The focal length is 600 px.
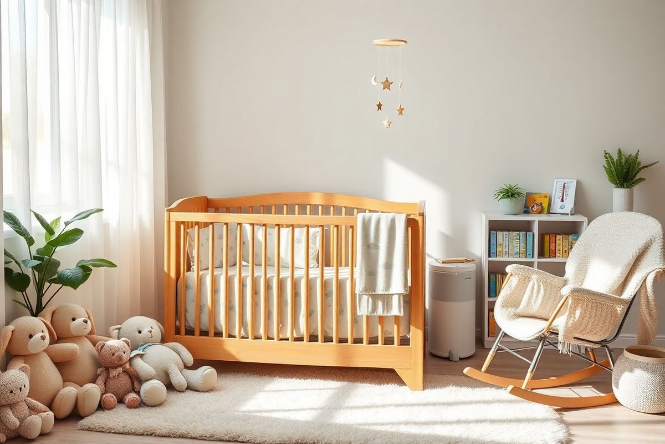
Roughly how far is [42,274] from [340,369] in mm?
1478

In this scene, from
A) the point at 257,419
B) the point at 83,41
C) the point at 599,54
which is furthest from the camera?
the point at 599,54

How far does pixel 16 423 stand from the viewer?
7.17ft

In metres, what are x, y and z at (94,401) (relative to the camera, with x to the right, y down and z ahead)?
(-0.97, 0.73, 2.44)

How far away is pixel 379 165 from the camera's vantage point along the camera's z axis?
3.64m

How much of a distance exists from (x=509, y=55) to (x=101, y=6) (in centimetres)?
227

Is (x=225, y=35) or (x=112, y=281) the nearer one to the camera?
(x=112, y=281)

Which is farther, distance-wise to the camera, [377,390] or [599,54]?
[599,54]

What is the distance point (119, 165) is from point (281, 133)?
1017mm

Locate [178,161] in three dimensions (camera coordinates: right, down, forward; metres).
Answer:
(-0.99, -0.39, 3.83)

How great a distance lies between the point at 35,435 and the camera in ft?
7.28

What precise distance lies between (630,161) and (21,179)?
3.07 metres

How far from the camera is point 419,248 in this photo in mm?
2744

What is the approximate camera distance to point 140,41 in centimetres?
338

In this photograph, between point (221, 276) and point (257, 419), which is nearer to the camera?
point (257, 419)

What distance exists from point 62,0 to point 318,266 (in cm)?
169

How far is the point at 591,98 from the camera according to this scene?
137 inches

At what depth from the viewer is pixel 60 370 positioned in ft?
8.24

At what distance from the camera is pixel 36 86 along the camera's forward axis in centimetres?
253

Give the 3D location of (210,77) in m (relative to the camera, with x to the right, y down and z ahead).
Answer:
(-0.77, -0.91, 3.77)

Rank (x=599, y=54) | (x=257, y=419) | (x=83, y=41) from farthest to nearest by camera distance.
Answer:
(x=599, y=54) > (x=83, y=41) > (x=257, y=419)

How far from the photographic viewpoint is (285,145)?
3.72 meters

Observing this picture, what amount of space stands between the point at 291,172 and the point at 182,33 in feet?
3.71
